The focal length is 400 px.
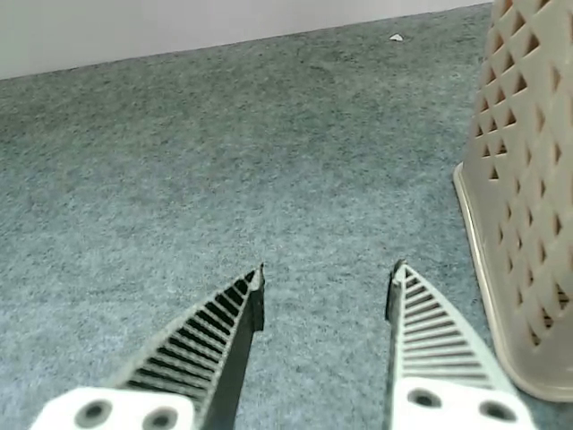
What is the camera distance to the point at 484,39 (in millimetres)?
345

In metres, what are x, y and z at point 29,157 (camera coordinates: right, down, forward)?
(-0.217, -0.048, 0.343)

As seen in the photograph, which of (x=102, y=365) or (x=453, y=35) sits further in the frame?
(x=453, y=35)

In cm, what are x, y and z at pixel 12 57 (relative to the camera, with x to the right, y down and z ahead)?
(-29.7, -17.0, 43.8)

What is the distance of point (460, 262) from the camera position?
0.698 feet

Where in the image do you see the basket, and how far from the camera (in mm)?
(528, 225), 149 mm

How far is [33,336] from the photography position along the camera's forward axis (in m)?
0.227

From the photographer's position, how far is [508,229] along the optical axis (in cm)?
17.0

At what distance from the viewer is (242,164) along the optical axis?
0.292 metres

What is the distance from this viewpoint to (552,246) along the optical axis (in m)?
0.130

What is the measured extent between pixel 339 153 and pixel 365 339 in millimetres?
135

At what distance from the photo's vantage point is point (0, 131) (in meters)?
0.380

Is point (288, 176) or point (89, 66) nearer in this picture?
point (288, 176)

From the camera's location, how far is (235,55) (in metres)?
0.397

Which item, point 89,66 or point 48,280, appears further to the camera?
point 89,66

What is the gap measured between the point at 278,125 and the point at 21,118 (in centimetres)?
26.0

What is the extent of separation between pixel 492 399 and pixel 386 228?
0.557ft

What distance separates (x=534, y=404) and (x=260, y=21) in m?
0.388
